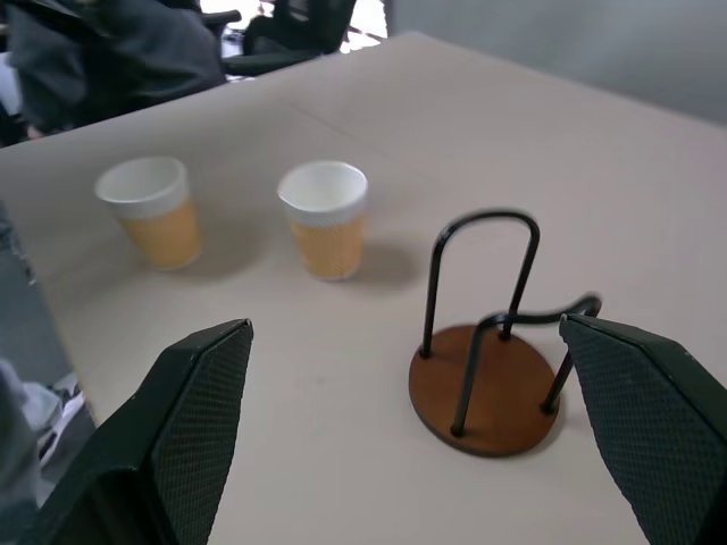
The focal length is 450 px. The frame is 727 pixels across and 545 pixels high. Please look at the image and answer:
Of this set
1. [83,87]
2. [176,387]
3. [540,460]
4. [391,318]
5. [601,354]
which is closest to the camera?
[176,387]

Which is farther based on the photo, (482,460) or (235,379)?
(482,460)

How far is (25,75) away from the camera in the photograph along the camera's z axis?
0.910 m

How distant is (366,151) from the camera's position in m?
0.552

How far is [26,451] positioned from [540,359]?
2.508 ft

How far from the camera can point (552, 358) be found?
0.331 m

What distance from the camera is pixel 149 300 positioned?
38.0cm

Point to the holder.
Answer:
(486, 386)

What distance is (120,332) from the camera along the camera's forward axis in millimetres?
357

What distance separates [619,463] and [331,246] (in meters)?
0.294

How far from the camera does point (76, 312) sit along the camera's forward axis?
37.2 centimetres

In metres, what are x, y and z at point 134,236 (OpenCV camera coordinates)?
(-0.188, -0.032, 0.374)

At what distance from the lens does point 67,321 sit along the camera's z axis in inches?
14.35

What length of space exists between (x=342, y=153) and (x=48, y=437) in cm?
70.6

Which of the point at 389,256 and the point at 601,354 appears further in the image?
the point at 389,256

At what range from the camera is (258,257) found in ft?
1.359

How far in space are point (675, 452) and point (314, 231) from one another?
0.299 meters

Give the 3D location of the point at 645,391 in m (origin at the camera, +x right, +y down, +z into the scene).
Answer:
(0.047, 0.019, 0.074)
